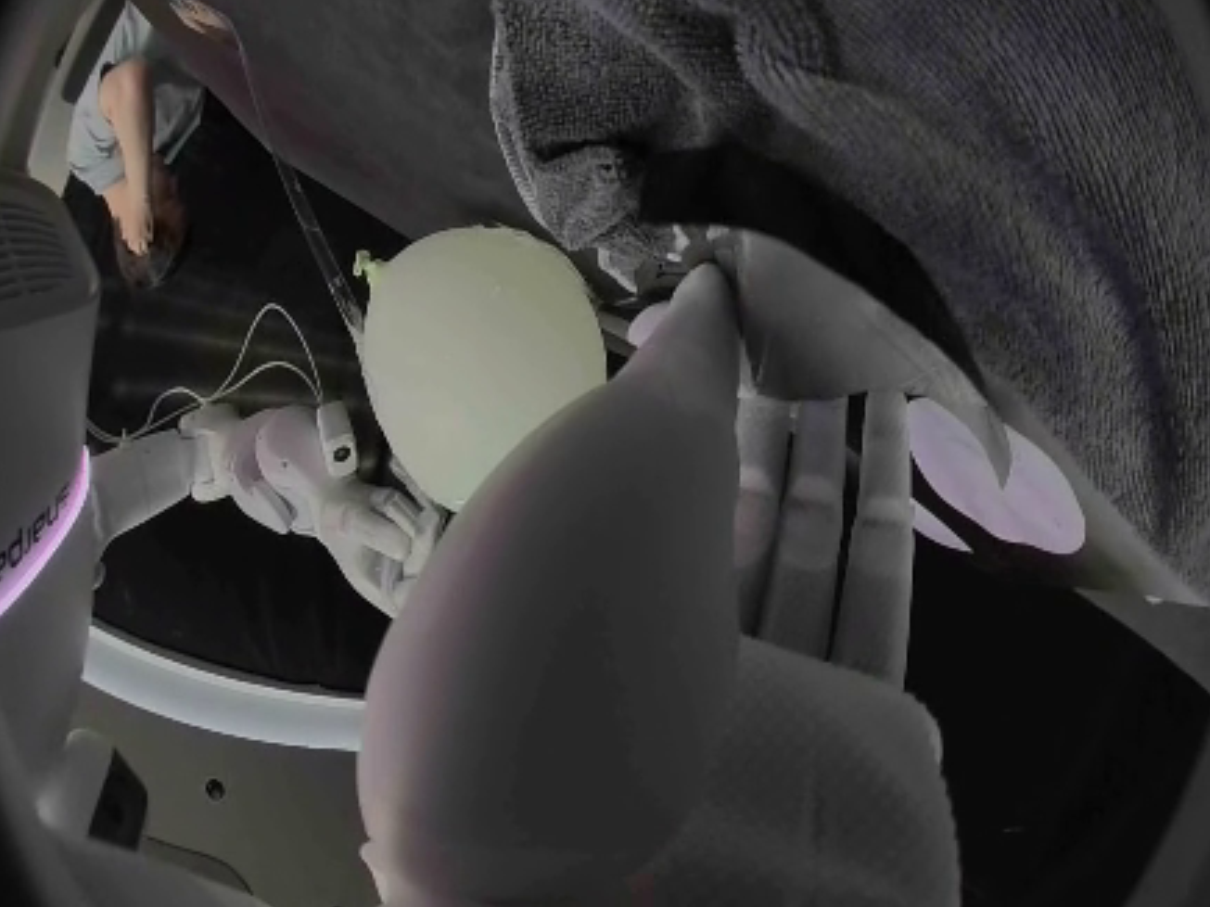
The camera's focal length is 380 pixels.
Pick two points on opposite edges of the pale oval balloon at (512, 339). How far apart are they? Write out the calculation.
Physical span: about 14.6 cm
Edge pixels: (374, 405), (590, 303)
Span in the image = sqrt((590 - 374)^2 + (405 - 303)^2) = 239 px
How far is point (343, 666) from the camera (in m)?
1.211
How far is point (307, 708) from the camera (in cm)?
106.0
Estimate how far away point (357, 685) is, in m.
1.263
